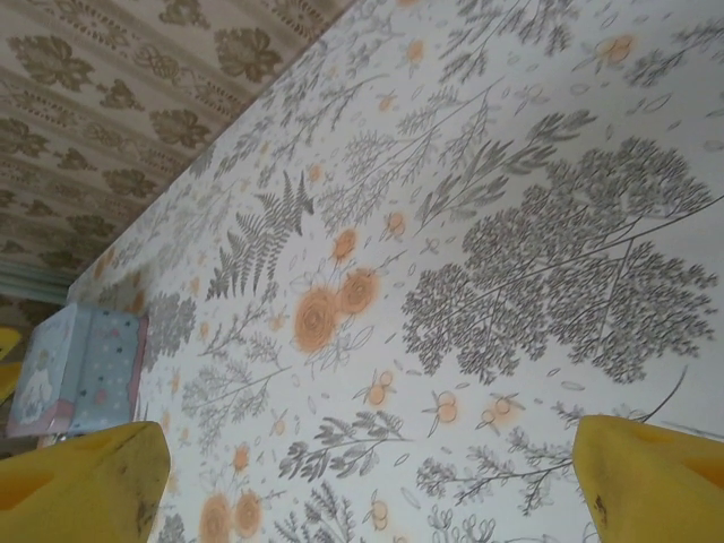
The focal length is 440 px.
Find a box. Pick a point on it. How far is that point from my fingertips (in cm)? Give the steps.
Where the fingertips would meet: pixel (370, 439), depth ≈ 9.3 cm
Box: pixel (84, 356), depth ≈ 44.5 cm
Forward = object depth − fingertip depth = 44.5 − 9.3 = 35.2 cm
Right of the fingertips ≈ -28.7 cm
Down from the fingertips ≈ 5.2 cm
Total distance = √(forward² + right² + down²) = √(35.2² + (-28.7)² + 5.2²) = 45.7 cm
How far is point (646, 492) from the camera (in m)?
0.07
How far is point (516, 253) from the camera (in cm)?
22.1
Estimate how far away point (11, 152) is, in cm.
54.6
